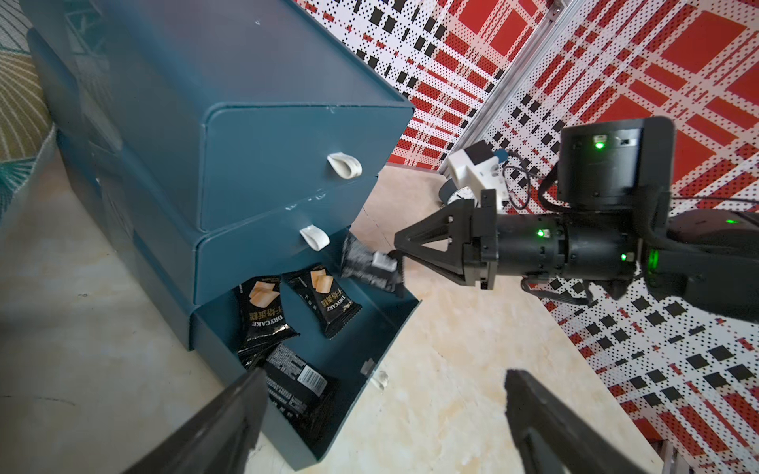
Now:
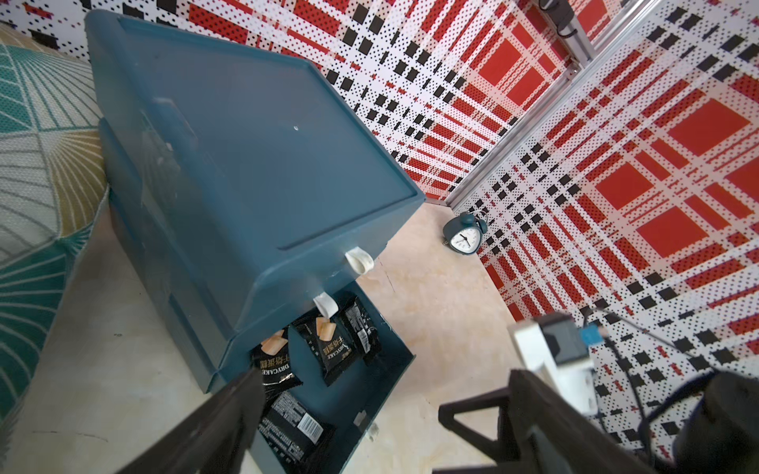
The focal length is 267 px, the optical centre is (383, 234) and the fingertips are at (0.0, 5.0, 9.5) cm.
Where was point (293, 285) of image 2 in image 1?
[267, 183]
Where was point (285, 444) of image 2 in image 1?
[285, 397]
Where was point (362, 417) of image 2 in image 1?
[369, 365]
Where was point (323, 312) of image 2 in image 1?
[314, 245]
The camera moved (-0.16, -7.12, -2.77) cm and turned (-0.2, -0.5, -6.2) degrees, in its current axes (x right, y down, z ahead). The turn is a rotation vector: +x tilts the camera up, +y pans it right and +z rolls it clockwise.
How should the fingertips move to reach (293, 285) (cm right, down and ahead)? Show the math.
In image 1: (267, 183)
Lens distortion: small
With the camera's turn undone = (267, 183) rotated by (0.2, 0.5, 6.2) degrees = (276, 170)
Shift in y = 170 - 285 = -115 px
Pixels from centre = 170 - 234 = -64 px
Depth = (focal length * move down - pixels from centre * move ahead) / shift = (267 * (-7.12) - (-64) * (-2.77)) / (-115) = (-1901.04 - 177.28) / (-115) = -2078.32 / (-115) = 18.1 cm
Right of the camera ≈ -6.1 cm
Down from the camera ≈ 3.3 cm
Offset = (right, down, depth) - fingertips = (-6.1, 3.3, 18.1) - (0.0, 5.0, 9.5) = (-6.1, -1.7, 8.6) cm
Is that point where the fingertips would close? no
